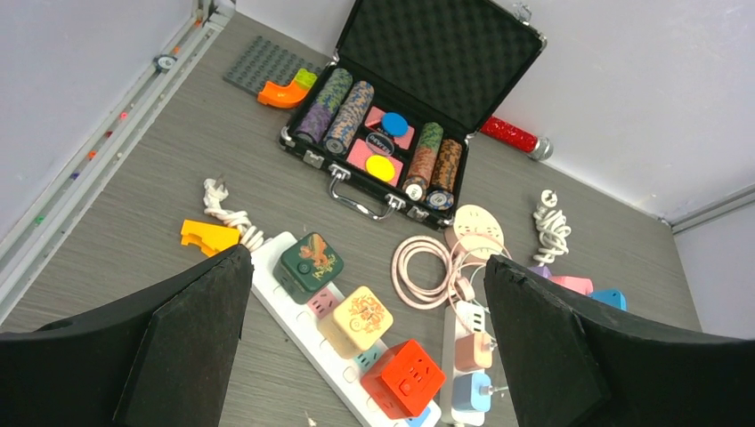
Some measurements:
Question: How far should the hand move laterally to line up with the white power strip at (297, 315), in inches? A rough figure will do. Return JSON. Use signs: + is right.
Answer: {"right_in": -4}

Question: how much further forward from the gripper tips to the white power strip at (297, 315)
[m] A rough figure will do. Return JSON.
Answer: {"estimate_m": 0.12}

